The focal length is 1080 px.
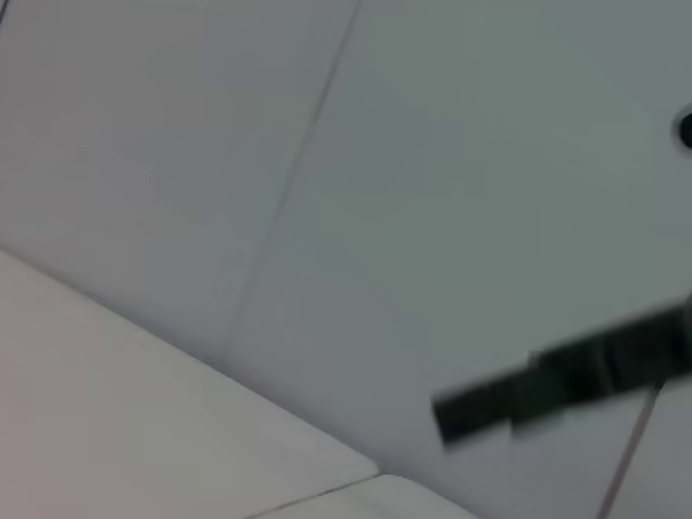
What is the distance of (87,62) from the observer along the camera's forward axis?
1050mm

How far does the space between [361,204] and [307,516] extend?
0.940ft

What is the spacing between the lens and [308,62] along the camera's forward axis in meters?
0.948

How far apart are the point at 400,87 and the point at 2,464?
44.0 centimetres

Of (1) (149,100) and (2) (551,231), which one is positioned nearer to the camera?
(2) (551,231)

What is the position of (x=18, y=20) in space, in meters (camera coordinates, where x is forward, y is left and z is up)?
(1.083, 0.321, 0.236)

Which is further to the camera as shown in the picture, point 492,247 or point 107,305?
point 107,305

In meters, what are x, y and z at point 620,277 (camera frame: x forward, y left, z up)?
(0.823, -0.212, -0.014)

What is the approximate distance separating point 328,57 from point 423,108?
104mm

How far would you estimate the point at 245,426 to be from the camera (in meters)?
0.868

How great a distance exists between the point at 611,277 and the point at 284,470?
11.35 inches

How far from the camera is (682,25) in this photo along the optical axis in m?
0.805

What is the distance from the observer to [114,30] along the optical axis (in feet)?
3.404

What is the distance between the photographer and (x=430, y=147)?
895mm

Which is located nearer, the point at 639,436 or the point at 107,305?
the point at 639,436

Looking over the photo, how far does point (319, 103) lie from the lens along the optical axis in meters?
0.943

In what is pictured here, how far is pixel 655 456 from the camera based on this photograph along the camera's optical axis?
809mm

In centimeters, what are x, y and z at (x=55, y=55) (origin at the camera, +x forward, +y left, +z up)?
(106.6, 28.1, 19.8)

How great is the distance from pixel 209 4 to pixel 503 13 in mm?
284

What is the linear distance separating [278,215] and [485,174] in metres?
0.196

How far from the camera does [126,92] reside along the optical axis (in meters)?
1.031
